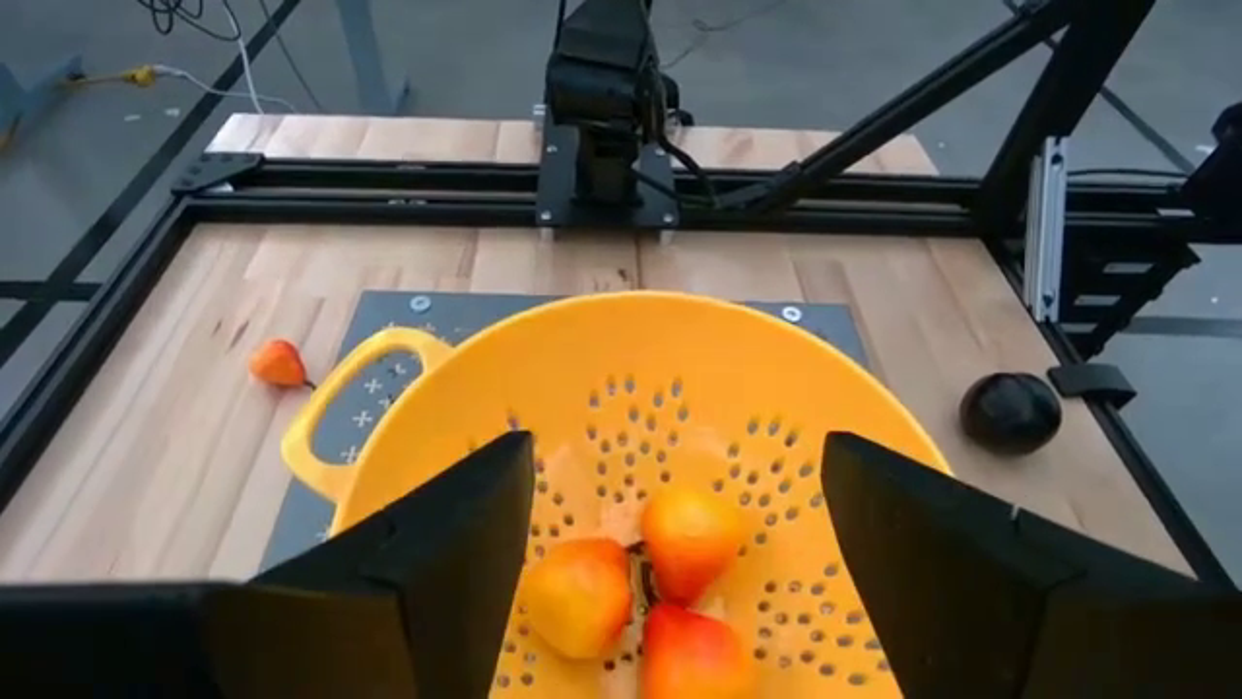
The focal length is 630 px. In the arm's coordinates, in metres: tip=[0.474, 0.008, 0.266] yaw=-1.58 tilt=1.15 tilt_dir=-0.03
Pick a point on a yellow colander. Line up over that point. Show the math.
Yellow colander: pixel (666, 387)
Where the gripper would land: (652, 647)
Error right in the image ~ 0.006 m
Error up in the image ~ 0.079 m
Image right, in the arm's axes = (cos(yaw), sin(yaw)) = (cos(-1.58), sin(-1.58)) = (-0.009, -1.000)
Image up, in the arm's axes = (-sin(yaw), cos(yaw)) = (1.000, -0.009)
Move = error right * image right + error up * image up = 0.006 * (-0.009, -1.000) + 0.079 * (1.000, -0.009) = (0.079, -0.007) m
Goal = tip + move = (0.474, 0.008) + (0.079, -0.007) = (0.553, 0.001) m
Distance to move = sqrt(0.079**2 + (-0.007)**2) = 0.079 m
Lined up to begin with (within 0.02 m)? 0.079 >= 0.02, so no
